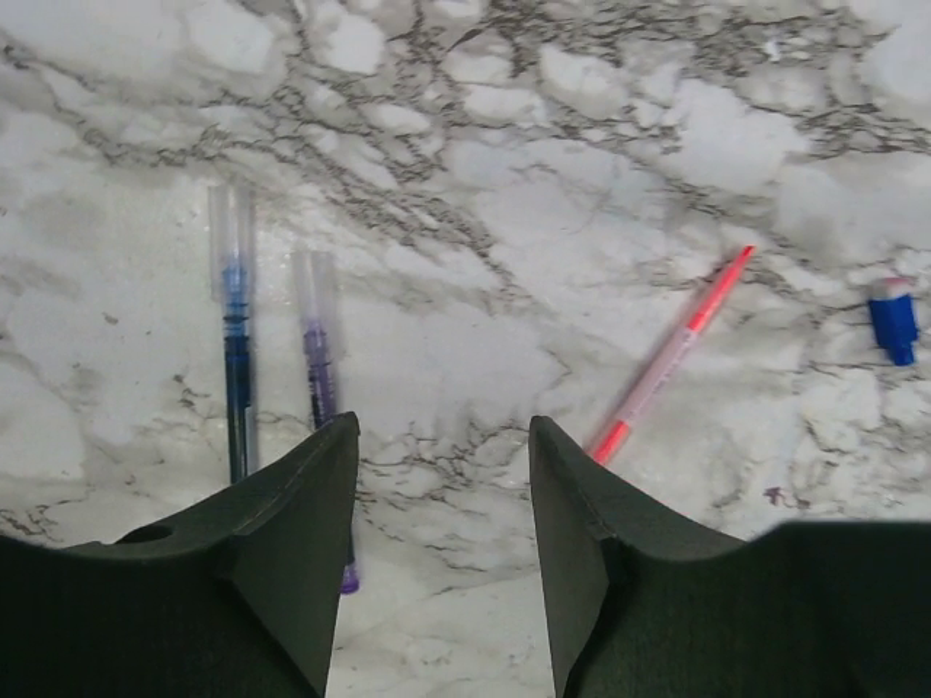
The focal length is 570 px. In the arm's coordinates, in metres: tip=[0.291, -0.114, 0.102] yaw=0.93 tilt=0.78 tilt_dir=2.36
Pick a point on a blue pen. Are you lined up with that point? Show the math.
Blue pen: at (230, 202)
Where the gripper would land if lowered vertically: (423, 379)
Gap right in the picture ~ -0.073 m
Gap up in the picture ~ 0.070 m
Picture right, in the arm's axes = (cos(yaw), sin(yaw)) = (cos(0.93), sin(0.93)) = (0.598, 0.802)
Picture up, in the arm's axes = (-sin(yaw), cos(yaw)) = (-0.802, 0.598)
Move = gap right * picture right + gap up * picture up = -0.073 * (0.598, 0.802) + 0.070 * (-0.802, 0.598) = (-0.100, -0.017) m
Target = tip + move = (0.291, -0.114) + (-0.100, -0.017) = (0.191, -0.131) m
Distance to move = sqrt((-0.100)**2 + (-0.017)**2) = 0.101 m
Lined up (within 0.02 m)? 0.101 >= 0.02, so no
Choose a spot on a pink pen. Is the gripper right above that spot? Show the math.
Pink pen: at (684, 338)
Where the gripper would land if lowered vertically: (423, 379)
Gap right in the picture ~ 0.110 m
Gap up in the picture ~ 0.017 m
Picture right, in the arm's axes = (cos(yaw), sin(yaw)) = (cos(0.93), sin(0.93)) = (0.598, 0.802)
Picture up, in the arm's axes = (-sin(yaw), cos(yaw)) = (-0.802, 0.598)
Move = gap right * picture right + gap up * picture up = 0.110 * (0.598, 0.802) + 0.017 * (-0.802, 0.598) = (0.052, 0.098) m
Target = tip + move = (0.291, -0.114) + (0.052, 0.098) = (0.343, -0.016) m
Distance to move = sqrt(0.052**2 + 0.098**2) = 0.111 m
Lined up (within 0.02 m)? 0.111 >= 0.02, so no
